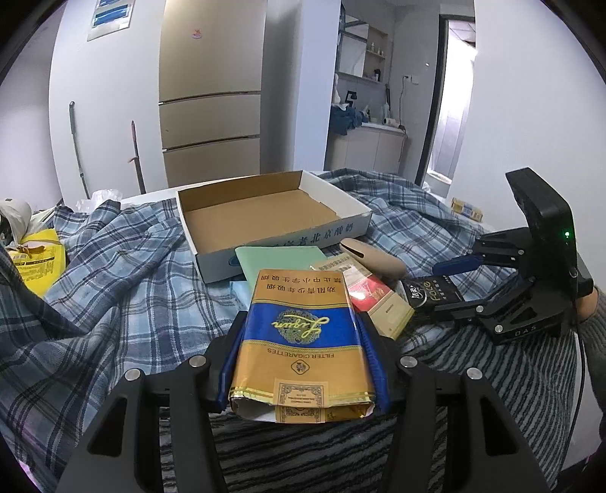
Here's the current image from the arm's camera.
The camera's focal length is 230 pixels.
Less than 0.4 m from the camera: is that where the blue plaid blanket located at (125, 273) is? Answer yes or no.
yes
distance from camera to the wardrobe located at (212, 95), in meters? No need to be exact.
0.87 m
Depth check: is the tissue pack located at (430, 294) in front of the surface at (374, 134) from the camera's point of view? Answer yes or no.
yes
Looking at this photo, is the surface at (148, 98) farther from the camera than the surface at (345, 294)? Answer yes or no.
yes
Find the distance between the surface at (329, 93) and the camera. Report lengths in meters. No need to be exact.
1.20 m
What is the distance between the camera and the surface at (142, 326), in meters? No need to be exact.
0.18 m
